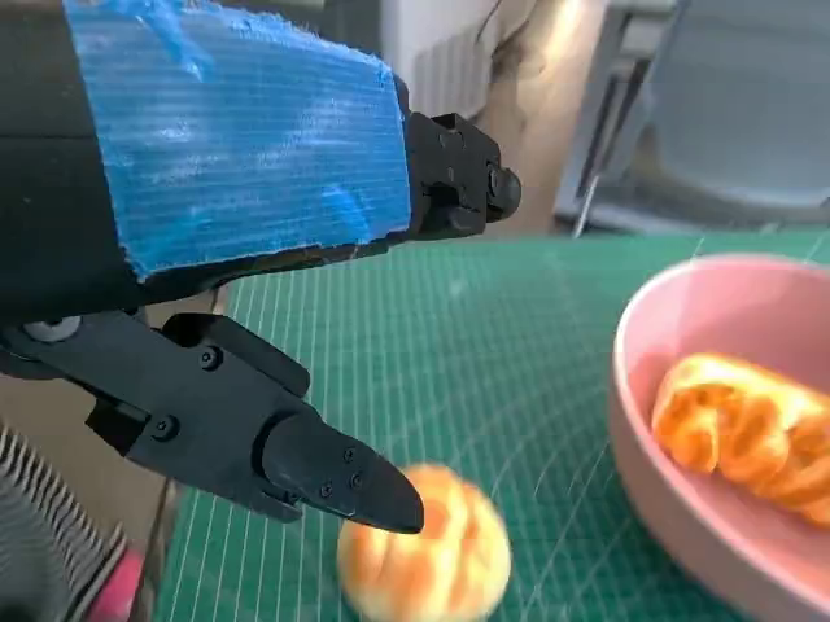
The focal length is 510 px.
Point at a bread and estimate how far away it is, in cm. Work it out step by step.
Pixel: (445, 573)
Opposite edges: (339, 543), (509, 543)
Size in the image = 509 - 339 = 170 px
Actual size ~ 7.7 cm
Depth = focal length * actual size / size in the image = 510 * 7.7 / 170 = 23.1 cm
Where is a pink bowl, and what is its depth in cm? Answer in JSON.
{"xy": [756, 307], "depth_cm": 30.2}
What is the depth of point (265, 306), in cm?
38.0
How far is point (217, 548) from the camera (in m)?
0.26
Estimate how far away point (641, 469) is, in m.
0.21
